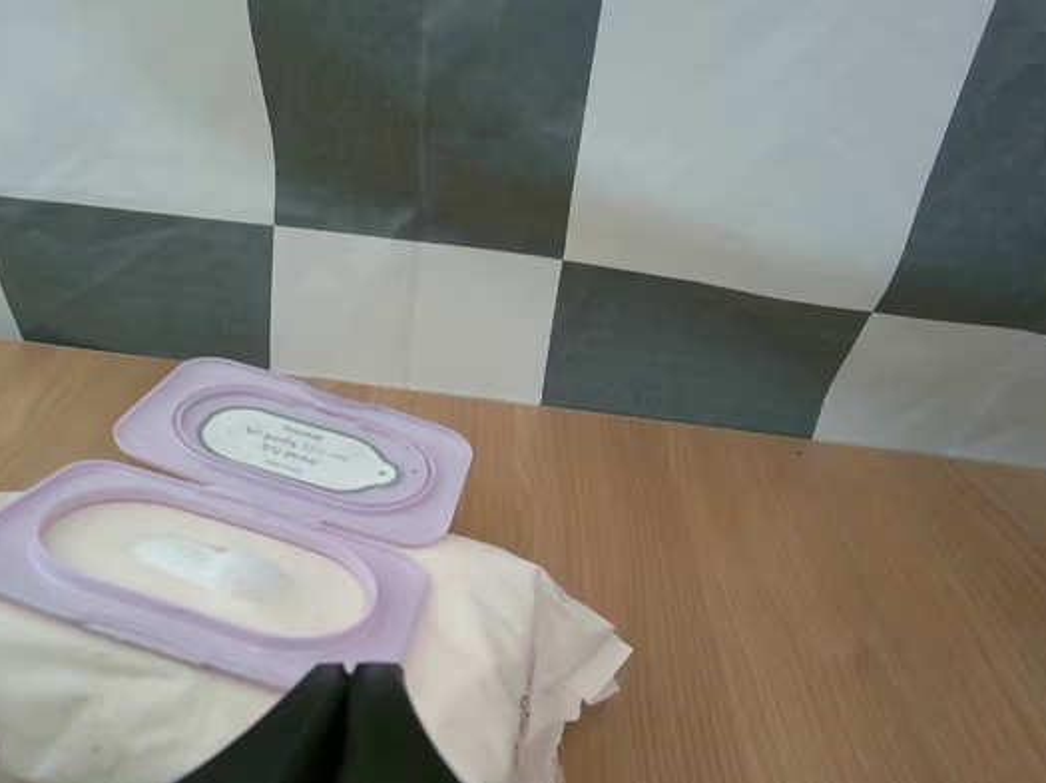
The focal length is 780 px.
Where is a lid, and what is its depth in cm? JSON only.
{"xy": [379, 473], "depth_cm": 23.9}
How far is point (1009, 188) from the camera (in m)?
0.34
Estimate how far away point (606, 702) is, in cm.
27.1
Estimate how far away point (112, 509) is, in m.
0.21
